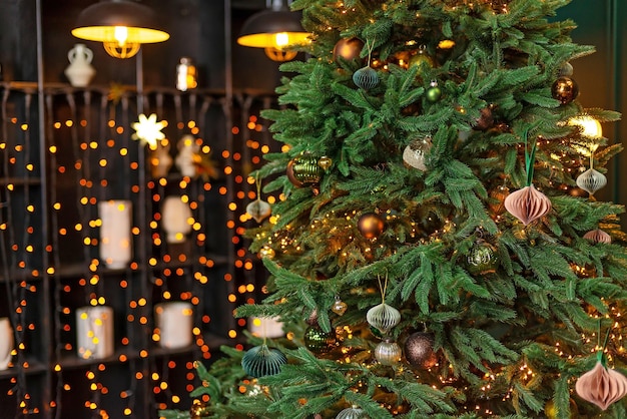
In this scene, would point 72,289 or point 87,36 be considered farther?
point 72,289

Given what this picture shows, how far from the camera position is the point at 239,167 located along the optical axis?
3711 millimetres

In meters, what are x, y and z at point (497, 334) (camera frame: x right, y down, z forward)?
(0.65, 0.44, 2.68)

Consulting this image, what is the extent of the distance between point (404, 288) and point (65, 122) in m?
2.26

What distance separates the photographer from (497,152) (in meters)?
1.83

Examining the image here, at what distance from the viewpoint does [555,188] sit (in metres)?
1.87

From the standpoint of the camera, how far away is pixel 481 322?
1980 millimetres

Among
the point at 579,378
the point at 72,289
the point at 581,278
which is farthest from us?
the point at 72,289

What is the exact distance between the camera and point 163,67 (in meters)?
3.65

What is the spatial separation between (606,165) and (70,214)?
91.4 inches

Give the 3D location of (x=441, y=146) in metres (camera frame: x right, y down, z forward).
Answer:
(0.29, -0.14, 1.69)

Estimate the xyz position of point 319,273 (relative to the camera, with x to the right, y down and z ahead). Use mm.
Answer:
(15, 168, 1987)

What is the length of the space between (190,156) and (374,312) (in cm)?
202

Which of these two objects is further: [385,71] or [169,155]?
[169,155]

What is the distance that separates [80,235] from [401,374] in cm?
218

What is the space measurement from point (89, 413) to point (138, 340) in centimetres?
41

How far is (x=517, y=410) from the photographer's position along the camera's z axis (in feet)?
5.34

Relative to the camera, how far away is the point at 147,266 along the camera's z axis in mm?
3426

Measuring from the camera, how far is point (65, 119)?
11.2 feet

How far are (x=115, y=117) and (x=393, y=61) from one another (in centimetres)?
191

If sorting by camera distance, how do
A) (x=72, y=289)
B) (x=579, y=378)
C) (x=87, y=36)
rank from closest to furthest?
(x=579, y=378)
(x=87, y=36)
(x=72, y=289)

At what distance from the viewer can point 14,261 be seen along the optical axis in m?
3.22
